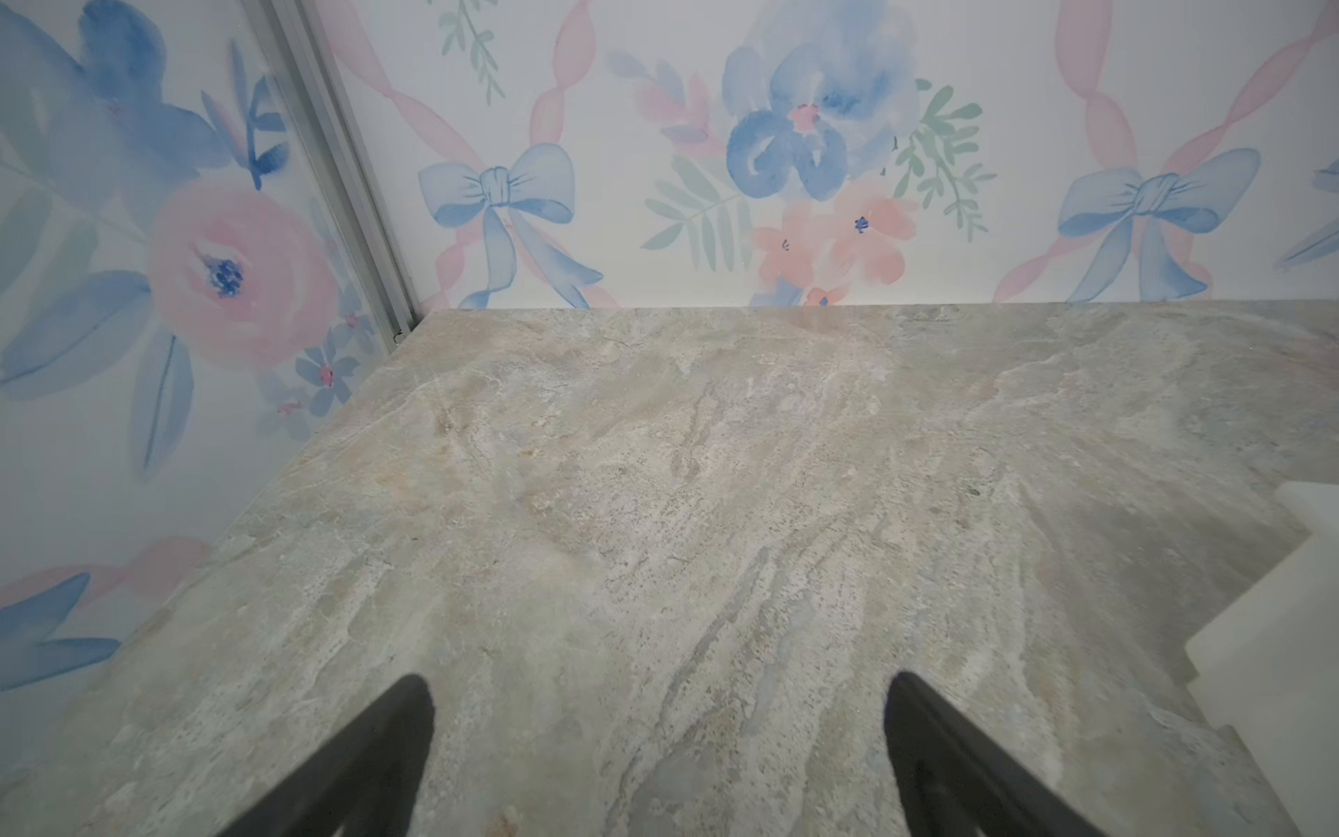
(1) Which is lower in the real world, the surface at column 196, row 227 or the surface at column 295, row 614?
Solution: the surface at column 295, row 614
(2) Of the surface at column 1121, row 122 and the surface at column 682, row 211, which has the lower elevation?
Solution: the surface at column 682, row 211
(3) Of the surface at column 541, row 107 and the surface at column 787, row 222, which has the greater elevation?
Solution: the surface at column 541, row 107
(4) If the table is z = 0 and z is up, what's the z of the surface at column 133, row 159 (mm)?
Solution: 152 millimetres
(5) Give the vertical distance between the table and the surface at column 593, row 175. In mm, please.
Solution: 101 millimetres
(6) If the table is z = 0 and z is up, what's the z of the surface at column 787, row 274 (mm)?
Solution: 16 millimetres
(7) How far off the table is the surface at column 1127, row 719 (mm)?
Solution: 0 millimetres
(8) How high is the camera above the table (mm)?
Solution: 190 millimetres
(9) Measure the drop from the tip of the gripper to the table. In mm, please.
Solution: 92 millimetres
